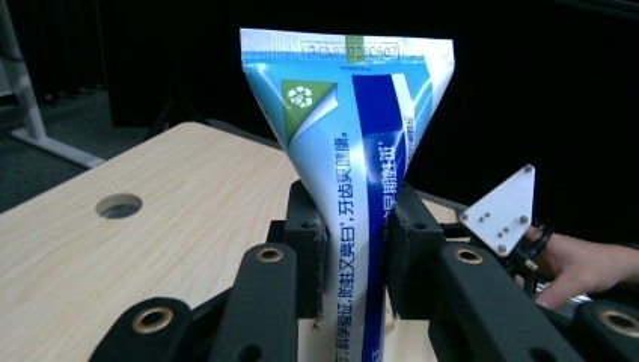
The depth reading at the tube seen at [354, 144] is 3.3 inches.
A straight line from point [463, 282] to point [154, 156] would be 20.3 inches long.
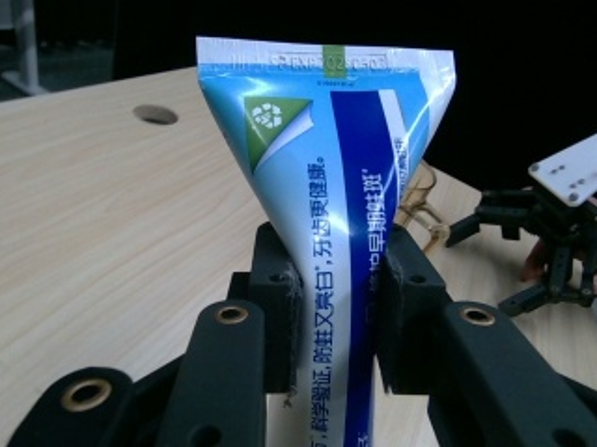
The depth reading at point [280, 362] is 3.2 inches.
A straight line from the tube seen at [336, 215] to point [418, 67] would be 1.6 inches long.
